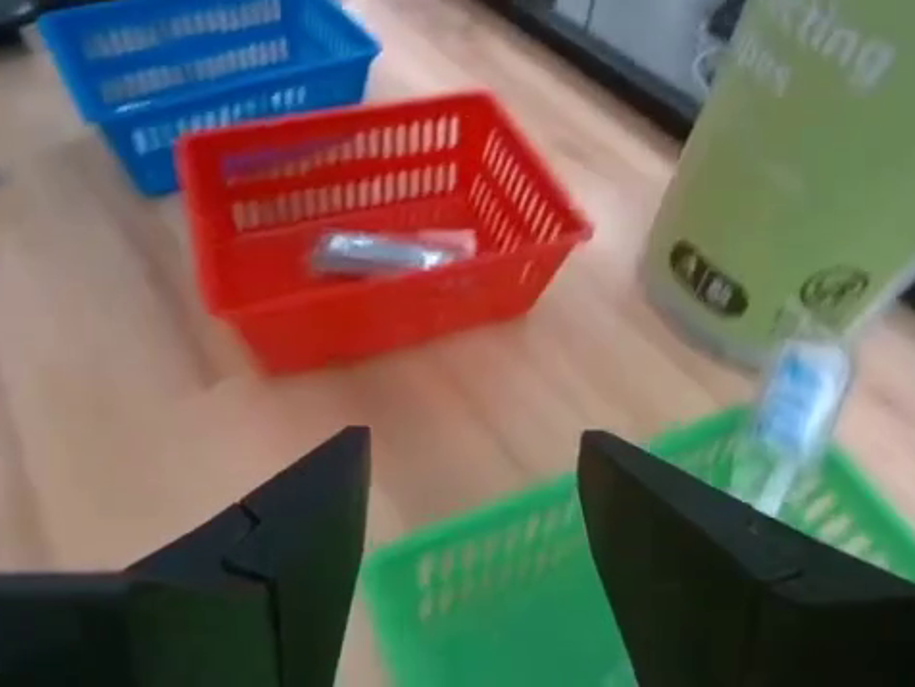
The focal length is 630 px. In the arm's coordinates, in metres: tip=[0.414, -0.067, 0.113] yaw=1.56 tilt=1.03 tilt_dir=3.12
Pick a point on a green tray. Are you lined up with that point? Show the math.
Green tray: pixel (483, 587)
Spot straight below the gripper: (449, 631)
Error right in the picture ≈ 0.011 m
Error up in the picture ≈ 0.012 m
Picture right, in the arm's axes = (cos(yaw), sin(yaw)) = (cos(1.56), sin(1.56)) = (0.011, 1.000)
Picture up, in the arm's axes = (-sin(yaw), cos(yaw)) = (-1.000, 0.011)
Move = error right × picture right + error up × picture up = 0.011 × (0.011, 1.000) + 0.012 × (-1.000, 0.011) = (-0.012, 0.011) m
Goal = tip + move = (0.414, -0.067) + (-0.012, 0.011) = (0.402, -0.056) m
Distance to move = √((-0.012)² + 0.011²) = 0.016 m
Lined up (within 0.02 m)? 0.016 < 0.02, so yes
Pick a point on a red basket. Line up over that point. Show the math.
Red basket: pixel (406, 166)
Spot straight below the gripper: (449, 631)
Error right in the picture ≈ -0.020 m
Error up in the picture ≈ 0.216 m
Picture right, in the arm's axes = (cos(yaw), sin(yaw)) = (cos(1.56), sin(1.56)) = (0.011, 1.000)
Picture up, in the arm's axes = (-sin(yaw), cos(yaw)) = (-1.000, 0.011)
Move = error right × picture right + error up × picture up = -0.020 × (0.011, 1.000) + 0.216 × (-1.000, 0.011) = (-0.216, -0.018) m
Goal = tip + move = (0.414, -0.067) + (-0.216, -0.018) = (0.198, -0.085) m
Distance to move = √((-0.216)² + (-0.018)²) = 0.217 m
Lined up to begin with (within 0.02 m)? 0.217 ≥ 0.02, so no
